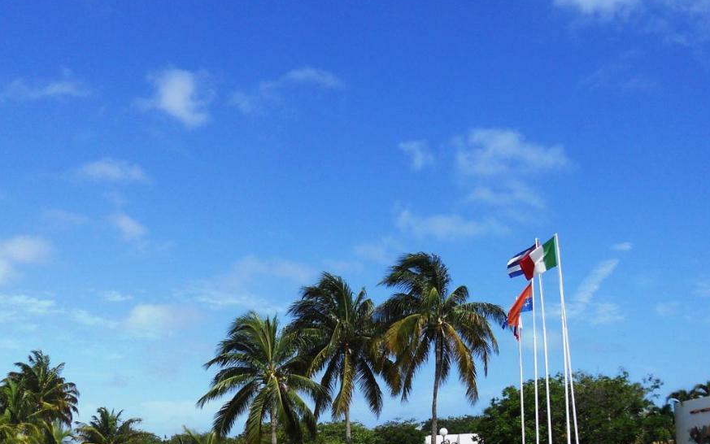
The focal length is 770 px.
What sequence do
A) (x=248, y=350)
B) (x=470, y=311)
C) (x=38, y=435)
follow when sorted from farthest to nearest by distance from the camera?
(x=38, y=435)
(x=248, y=350)
(x=470, y=311)

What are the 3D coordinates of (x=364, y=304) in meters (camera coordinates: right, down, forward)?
(0.47, 3.93, 36.45)

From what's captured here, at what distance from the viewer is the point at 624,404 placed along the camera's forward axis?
56503 mm

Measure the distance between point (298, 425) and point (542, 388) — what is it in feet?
95.8

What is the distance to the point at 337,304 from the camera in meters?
36.2

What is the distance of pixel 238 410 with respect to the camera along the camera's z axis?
37.6m

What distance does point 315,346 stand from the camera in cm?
3704

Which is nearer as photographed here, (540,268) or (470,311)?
(540,268)

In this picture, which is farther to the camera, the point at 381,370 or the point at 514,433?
the point at 514,433

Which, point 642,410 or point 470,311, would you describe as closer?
point 470,311

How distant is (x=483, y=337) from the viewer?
32555 millimetres

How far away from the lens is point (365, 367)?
3609cm

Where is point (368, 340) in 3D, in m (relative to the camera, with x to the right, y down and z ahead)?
(0.61, 5.48, 35.48)

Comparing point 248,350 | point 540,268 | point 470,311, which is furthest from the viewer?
point 248,350

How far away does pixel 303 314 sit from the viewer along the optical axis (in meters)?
36.9

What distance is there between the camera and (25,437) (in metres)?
44.2

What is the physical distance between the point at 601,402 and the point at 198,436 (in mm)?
32287

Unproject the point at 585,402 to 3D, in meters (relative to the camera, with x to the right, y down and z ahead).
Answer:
(17.60, 13.83, 57.80)

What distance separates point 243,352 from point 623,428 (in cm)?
3115

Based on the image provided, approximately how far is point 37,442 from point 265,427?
16.0m

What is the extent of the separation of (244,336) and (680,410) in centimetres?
3562

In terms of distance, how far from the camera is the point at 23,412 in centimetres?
5394

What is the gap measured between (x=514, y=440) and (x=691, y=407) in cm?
1425
